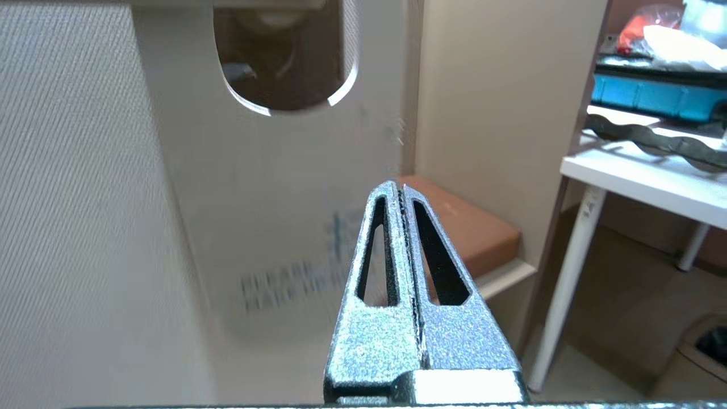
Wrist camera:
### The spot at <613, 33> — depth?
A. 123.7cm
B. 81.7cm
A.

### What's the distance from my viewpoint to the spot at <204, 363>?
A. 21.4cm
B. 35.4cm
A.

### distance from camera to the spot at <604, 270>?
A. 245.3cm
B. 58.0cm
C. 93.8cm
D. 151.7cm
D.

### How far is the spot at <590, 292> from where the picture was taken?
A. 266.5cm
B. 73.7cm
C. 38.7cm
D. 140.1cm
D.

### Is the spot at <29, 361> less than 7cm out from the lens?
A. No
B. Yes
A.

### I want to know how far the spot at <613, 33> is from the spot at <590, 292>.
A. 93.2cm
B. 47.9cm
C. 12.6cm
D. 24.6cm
A.

